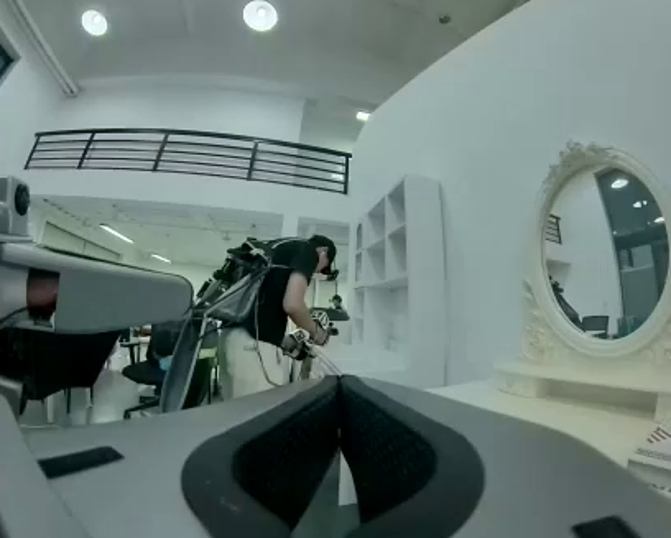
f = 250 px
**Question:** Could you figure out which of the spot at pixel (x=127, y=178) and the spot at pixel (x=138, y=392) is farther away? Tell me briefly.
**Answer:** The spot at pixel (x=127, y=178), I'd say.

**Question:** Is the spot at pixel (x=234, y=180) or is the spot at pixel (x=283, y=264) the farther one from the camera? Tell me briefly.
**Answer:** The spot at pixel (x=234, y=180) is deeper.

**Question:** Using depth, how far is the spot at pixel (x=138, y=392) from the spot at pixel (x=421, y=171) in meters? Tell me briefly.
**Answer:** About 3.07 metres apart.

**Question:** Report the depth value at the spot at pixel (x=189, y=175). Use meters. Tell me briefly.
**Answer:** The spot at pixel (x=189, y=175) sits about 3.21 metres away.

